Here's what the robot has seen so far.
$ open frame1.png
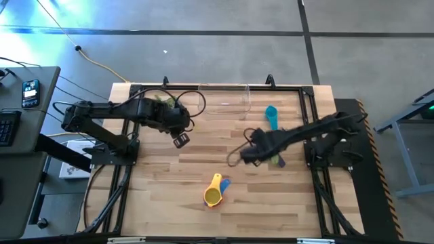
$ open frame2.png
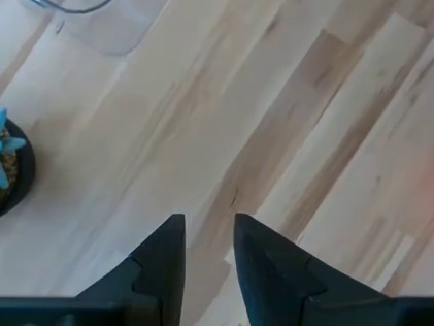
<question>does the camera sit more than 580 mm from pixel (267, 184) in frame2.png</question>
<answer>Nope.</answer>
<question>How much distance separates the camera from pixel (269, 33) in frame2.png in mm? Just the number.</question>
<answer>324</answer>
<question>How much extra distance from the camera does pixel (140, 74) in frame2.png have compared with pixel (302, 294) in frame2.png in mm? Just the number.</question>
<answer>255</answer>
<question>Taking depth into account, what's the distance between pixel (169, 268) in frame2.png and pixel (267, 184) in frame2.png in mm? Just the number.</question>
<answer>254</answer>
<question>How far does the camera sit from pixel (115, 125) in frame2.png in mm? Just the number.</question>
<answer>312</answer>
